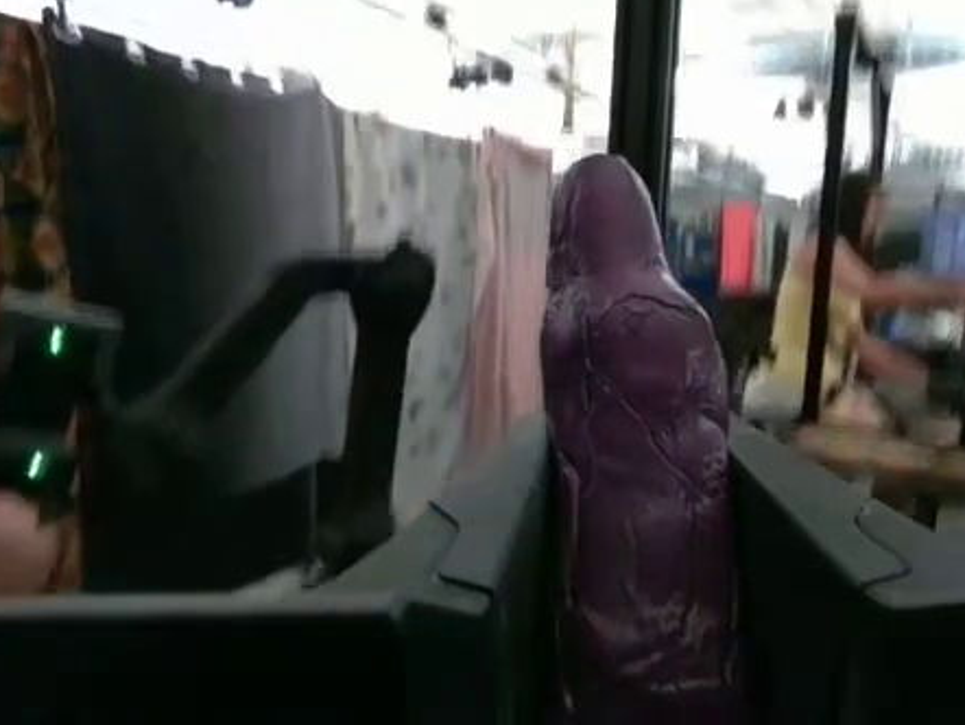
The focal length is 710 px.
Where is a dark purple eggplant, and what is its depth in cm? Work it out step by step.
Position in the image: (636, 396)
Edge pixels: (551, 445), (728, 435)
Size in pixels = sqrt((728 - 551)**2 + (445 - 435)**2) = 177 px
Real size ~ 2.3 cm
Depth = focal length * real size / size in pixels = 710 * 2.3 / 177 = 9.2 cm
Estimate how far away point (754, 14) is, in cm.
362.1
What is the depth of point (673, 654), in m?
0.082
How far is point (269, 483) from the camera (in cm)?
245.6
